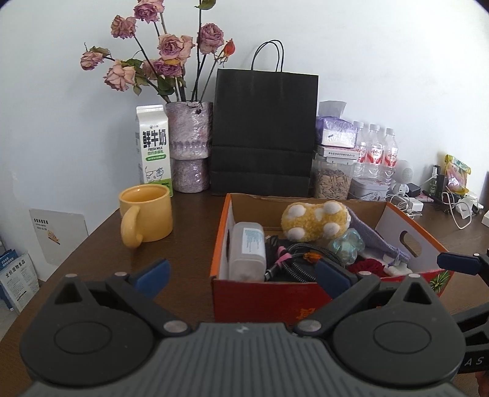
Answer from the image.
<question>A box must be placed so both the yellow mug and the purple knitted pouch are to its left in the image. Which one should it sit just beside, the yellow mug or the purple knitted pouch?</question>
<answer>the purple knitted pouch</answer>
<question>Facing the same way as the lens, would the yellow mug be off to your left or right?</question>
<answer>left</answer>
<question>If this photo were flipped left-to-right, on which side would the green crinkled ball appear, left or right?</question>
<answer>left</answer>
